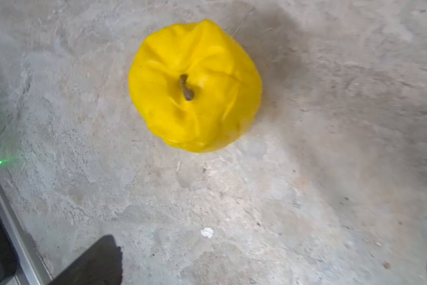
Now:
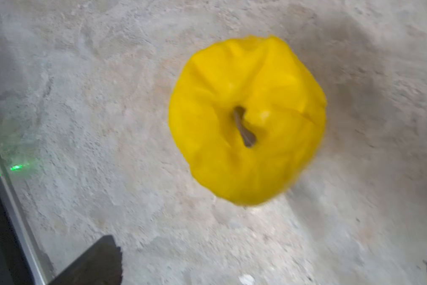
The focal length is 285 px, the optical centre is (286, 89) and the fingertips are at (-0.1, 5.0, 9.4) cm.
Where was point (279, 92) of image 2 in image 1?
[211, 59]
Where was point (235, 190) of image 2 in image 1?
[181, 137]
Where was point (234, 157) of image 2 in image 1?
[179, 111]
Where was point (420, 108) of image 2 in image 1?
[337, 77]
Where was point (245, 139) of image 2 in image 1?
[186, 95]
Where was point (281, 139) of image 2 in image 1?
[213, 94]
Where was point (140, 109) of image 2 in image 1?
[111, 96]
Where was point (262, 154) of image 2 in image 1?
[199, 106]
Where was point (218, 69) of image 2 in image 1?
[166, 46]
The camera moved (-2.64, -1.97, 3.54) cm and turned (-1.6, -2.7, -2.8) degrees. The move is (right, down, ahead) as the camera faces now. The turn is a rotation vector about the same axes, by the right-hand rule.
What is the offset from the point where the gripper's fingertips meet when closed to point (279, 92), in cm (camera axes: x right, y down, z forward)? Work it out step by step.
Same point in image 1: (211, 59)
Lens distortion: small
Without the rotation = (211, 59) rotated by (1.6, 2.7, 2.8) degrees = (227, 48)
Parallax in x = 227 - 279 = -52 px
Pixels from centre = 227 - 286 = -59 px
Depth = (focal length * move right - pixels from centre * move ahead) / parallax = (285 * (-2.64) - (-59) * 3.54) / (-52) = (-752.4 - (-208.86)) / (-52) = -543.54 / (-52) = 10.5 cm
Right of the camera = (x - centre x) * depth / focal length = (279 - 286) * 10.5 / 285 = -0.3 cm
Down from the camera = (y - centre y) * depth / focal length = (92 - 89) * 10.5 / 285 = 0.1 cm
From the fingertips = (right, down, depth) - fingertips = (-0.3, 0.1, 10.5) - (-0.1, 5.0, 9.4) = (-0.2, -4.9, 1.1) cm
Between the fingers? no
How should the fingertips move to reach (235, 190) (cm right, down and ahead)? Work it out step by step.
Same point in image 1: (181, 137)
Lens distortion: small
Without the rotation = (181, 137) rotated by (1.6, 2.7, 2.8) degrees = (194, 123)
Parallax in y = 123 - 190 = -67 px
Pixels from centre = 123 - 89 = 34 px
Depth = (focal length * move down - pixels from centre * move ahead) / parallax = (285 * (-1.97) - 34 * 3.54) / (-67) = (-561.45 - 120.36) / (-67) = -681.81 / (-67) = 10.2 cm
Right of the camera ~ -1.8 cm
Down from the camera ~ 3.4 cm
From the fingertips = (right, down, depth) - fingertips = (-1.8, 3.4, 10.2) - (-0.1, 5.0, 9.4) = (-1.7, -1.6, 0.8) cm
Between the fingers? maybe
